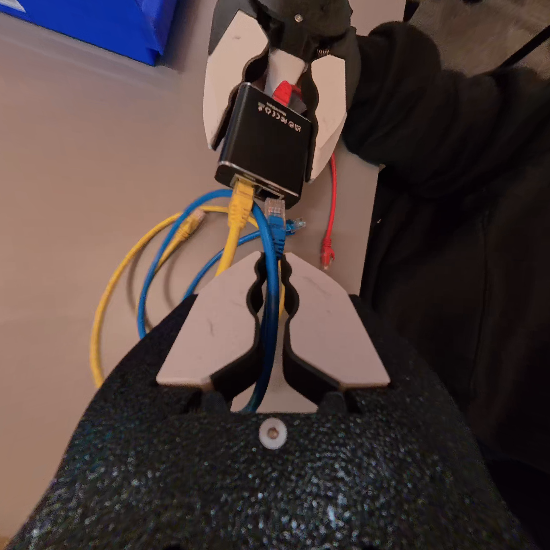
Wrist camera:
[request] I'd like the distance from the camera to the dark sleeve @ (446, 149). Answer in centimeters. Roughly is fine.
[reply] The estimated depth of the dark sleeve @ (446, 149) from the camera is 27cm.
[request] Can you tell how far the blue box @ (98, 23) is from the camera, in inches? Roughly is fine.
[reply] Along the camera's viewing axis, the blue box @ (98, 23) is 8in out.
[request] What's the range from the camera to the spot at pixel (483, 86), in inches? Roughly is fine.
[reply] Relative to the camera, the spot at pixel (483, 86) sits at a depth of 10in.
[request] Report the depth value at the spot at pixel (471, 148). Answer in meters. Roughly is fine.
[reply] From the lens, the spot at pixel (471, 148) is about 0.27m away.
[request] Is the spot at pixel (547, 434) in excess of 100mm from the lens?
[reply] yes
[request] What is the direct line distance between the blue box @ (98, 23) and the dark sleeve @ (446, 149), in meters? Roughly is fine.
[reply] Measured in 3D, the distance from the blue box @ (98, 23) to the dark sleeve @ (446, 149) is 0.38m.
